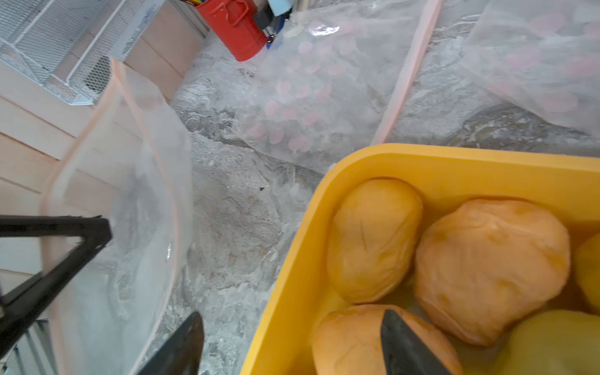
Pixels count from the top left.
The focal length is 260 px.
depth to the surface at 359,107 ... 0.32 metres.
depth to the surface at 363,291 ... 0.18 metres.
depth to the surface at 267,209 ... 0.32 metres.
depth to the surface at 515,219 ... 0.15 metres.
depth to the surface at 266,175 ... 0.35 metres.
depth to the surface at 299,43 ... 0.44 metres.
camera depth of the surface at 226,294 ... 0.30 metres.
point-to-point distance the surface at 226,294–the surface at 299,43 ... 0.39 metres.
